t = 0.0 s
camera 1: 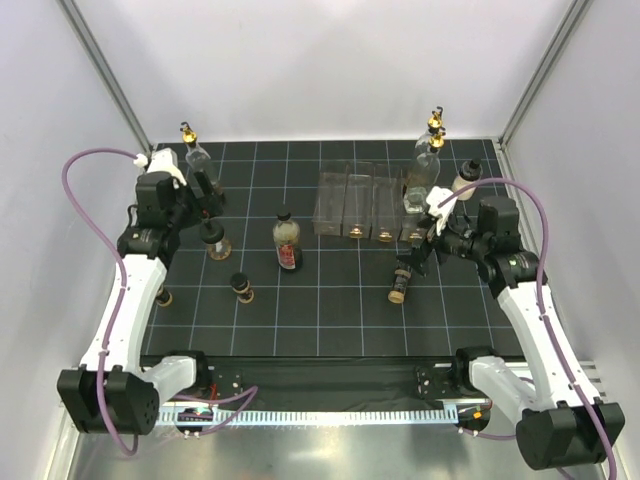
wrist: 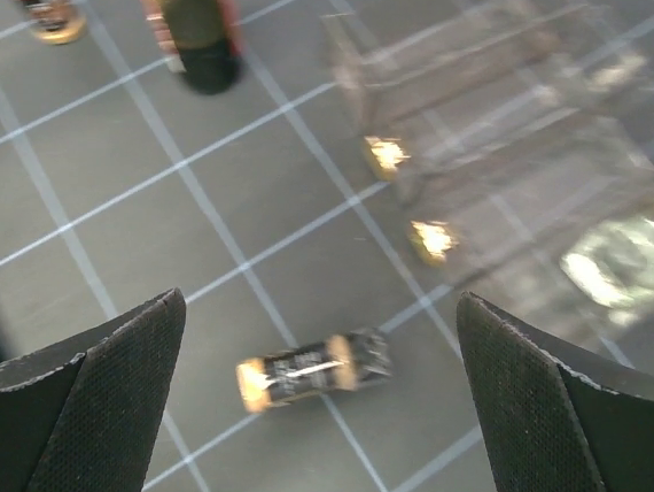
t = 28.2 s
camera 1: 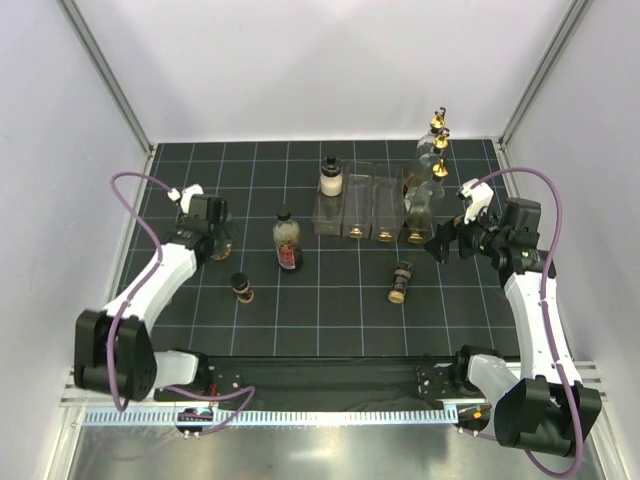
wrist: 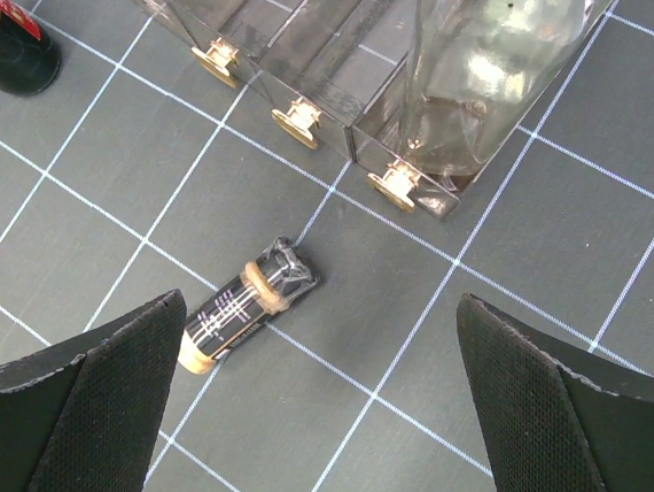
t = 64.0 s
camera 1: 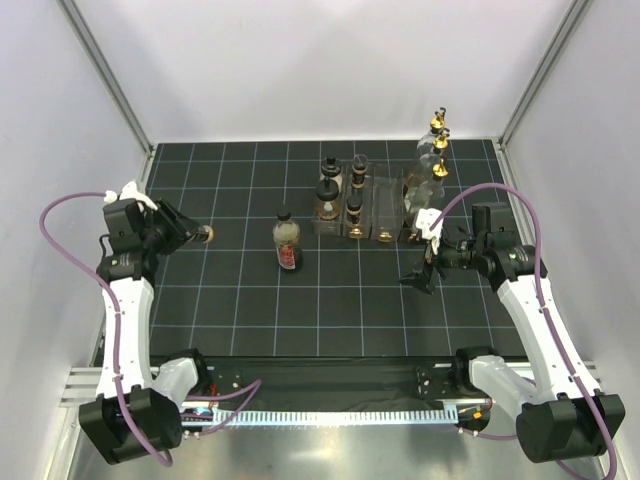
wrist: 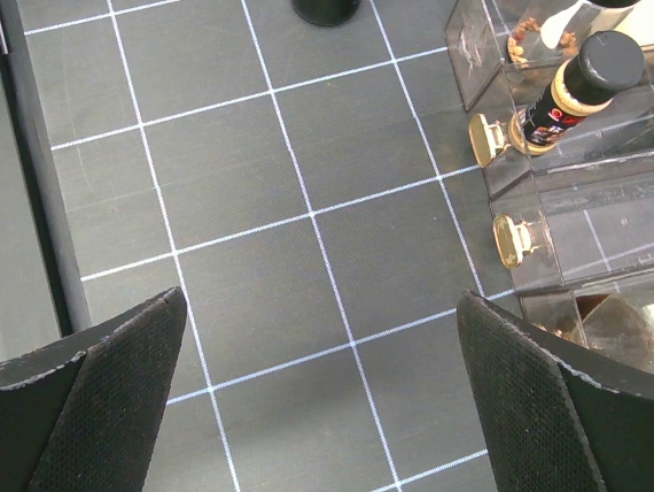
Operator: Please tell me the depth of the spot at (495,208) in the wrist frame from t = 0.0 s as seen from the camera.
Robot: The depth is 39.3 cm.
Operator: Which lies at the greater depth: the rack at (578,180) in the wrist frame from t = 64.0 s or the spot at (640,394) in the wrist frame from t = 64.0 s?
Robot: The rack at (578,180) in the wrist frame from t = 64.0 s is further away.
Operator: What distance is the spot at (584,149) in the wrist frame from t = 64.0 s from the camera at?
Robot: Approximately 37.8 cm.
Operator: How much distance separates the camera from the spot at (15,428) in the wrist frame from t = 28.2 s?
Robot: 6.9 cm, roughly.
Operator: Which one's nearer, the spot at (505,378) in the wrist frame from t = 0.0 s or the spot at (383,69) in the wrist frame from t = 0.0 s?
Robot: The closer one is the spot at (505,378) in the wrist frame from t = 0.0 s.
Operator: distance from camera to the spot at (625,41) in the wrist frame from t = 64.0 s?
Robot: Its depth is about 27.6 cm.
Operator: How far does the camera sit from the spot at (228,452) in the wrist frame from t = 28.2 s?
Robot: It's about 31.5 cm away.
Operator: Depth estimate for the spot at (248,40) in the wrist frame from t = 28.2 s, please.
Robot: Somewhere near 36.2 cm.
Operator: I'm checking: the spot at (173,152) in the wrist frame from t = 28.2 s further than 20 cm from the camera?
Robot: yes
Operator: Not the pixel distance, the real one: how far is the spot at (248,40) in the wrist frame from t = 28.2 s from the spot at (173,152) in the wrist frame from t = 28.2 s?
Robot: About 10.9 cm apart.
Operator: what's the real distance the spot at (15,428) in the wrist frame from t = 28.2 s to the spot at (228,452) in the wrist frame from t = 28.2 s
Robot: About 27.4 cm apart.
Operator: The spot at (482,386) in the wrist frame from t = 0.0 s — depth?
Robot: I'd estimate 12.7 cm.
